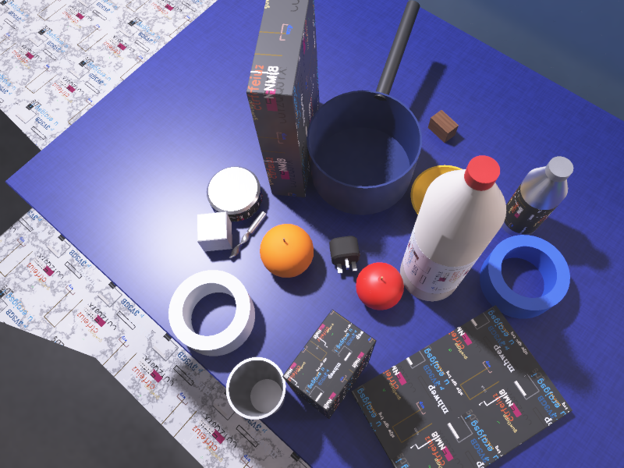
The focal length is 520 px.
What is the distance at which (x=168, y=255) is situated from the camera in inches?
31.70

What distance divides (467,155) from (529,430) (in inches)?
16.76

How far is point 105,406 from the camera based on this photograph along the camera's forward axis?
1.161 m

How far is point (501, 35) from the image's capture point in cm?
96.5

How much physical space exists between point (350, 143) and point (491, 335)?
0.376 meters

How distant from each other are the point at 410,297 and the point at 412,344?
0.069 meters

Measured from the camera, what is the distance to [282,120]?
0.641m

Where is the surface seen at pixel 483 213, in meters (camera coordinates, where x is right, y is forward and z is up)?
(0.174, 0.521, 0.021)

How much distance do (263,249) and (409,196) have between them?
25.7 cm

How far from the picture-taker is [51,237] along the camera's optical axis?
66.24 inches

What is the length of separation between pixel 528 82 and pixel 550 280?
37.1 cm

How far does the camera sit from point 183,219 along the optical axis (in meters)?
0.828

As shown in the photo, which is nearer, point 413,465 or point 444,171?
point 413,465

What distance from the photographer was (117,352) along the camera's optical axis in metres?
1.528

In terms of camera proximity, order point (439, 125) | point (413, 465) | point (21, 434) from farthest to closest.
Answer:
point (439, 125) > point (21, 434) > point (413, 465)

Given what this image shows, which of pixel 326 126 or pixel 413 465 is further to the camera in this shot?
pixel 326 126

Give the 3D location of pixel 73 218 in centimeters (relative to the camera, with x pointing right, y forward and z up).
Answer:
(-38.7, 83.8, 2.5)

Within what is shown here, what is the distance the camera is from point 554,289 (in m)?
0.708

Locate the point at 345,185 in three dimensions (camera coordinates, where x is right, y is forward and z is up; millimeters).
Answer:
(47, 732, 69)

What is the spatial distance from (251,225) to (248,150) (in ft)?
0.477

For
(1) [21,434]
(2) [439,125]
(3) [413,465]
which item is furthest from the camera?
(2) [439,125]

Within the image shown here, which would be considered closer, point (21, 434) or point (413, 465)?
point (413, 465)

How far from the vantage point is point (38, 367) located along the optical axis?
1.027 m
